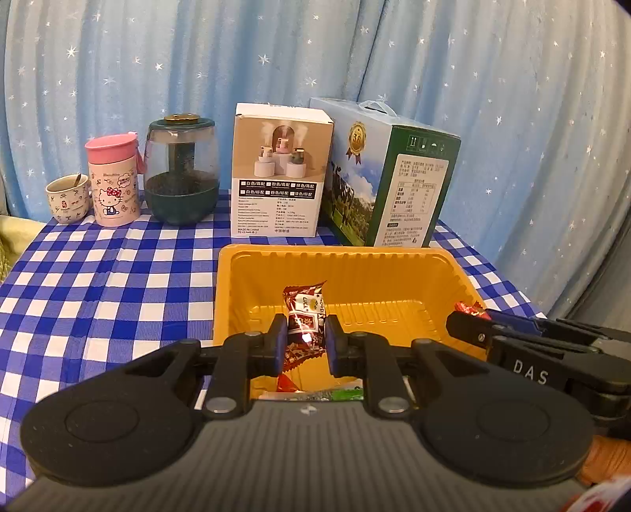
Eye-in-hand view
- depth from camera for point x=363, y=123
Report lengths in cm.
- 36.1 cm
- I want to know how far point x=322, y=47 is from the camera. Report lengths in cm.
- 46.9 cm
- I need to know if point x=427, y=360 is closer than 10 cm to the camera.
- Yep
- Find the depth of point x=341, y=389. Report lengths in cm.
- 20.3 cm
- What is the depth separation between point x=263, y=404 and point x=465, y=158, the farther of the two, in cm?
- 62.7 cm
